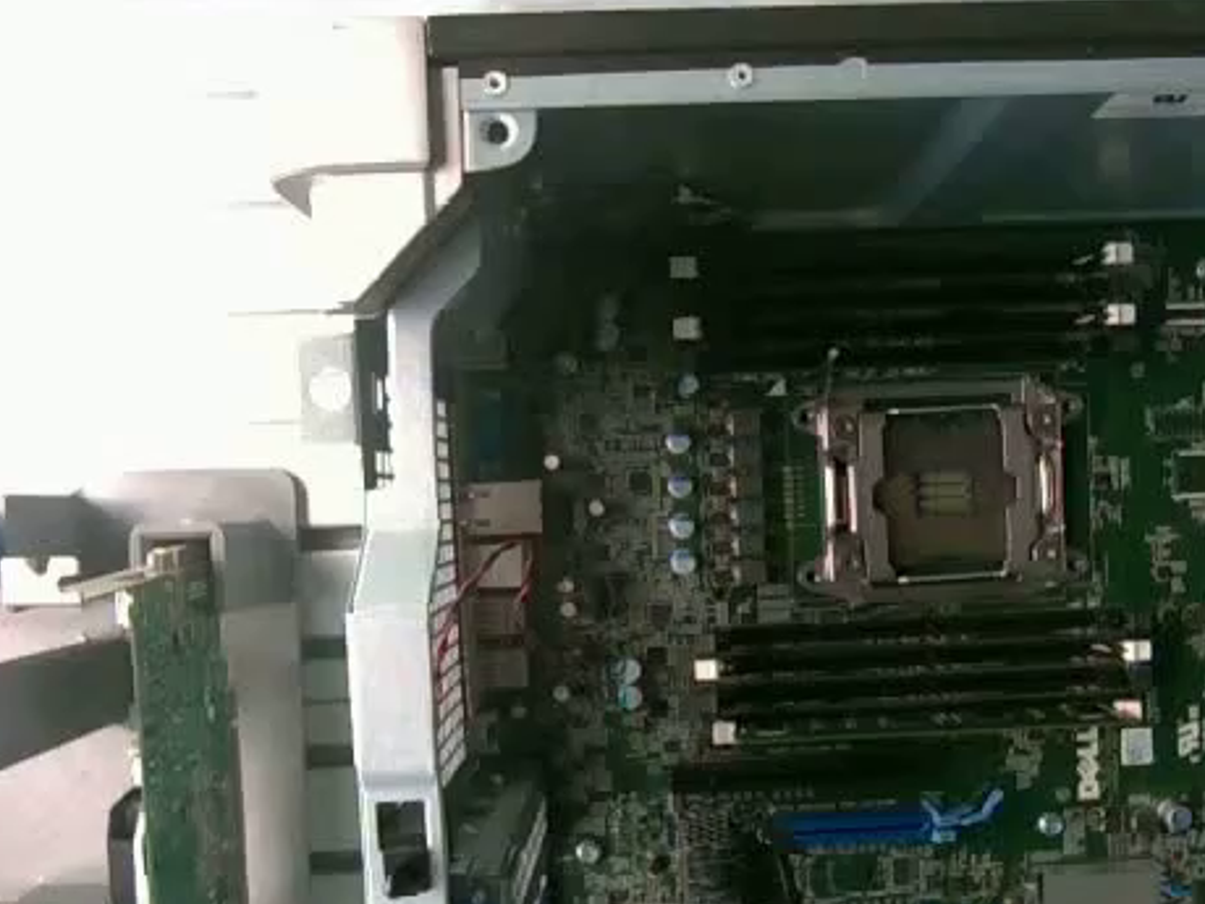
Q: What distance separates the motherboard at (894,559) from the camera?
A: 35.9 cm
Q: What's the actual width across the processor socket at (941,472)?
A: 8.2 cm
